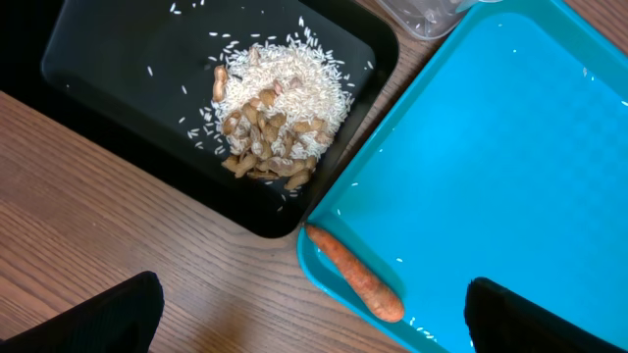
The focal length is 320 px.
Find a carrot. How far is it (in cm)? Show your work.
Pixel: (383, 302)
Endpoints: (306, 225), (399, 319)
Apparent span = √((399 − 306)² + (319 − 225)²) = 132 px
Physical span ≈ 12.0 cm
Distance from the camera = focal length × physical span / apparent span = 320 × 12.0 / 132 = 29.1 cm
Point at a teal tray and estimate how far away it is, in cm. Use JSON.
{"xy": [478, 192], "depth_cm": 28.3}
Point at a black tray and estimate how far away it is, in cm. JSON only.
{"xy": [94, 91], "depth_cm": 27.3}
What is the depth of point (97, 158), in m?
0.288
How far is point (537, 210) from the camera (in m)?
0.285
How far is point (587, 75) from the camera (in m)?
0.261
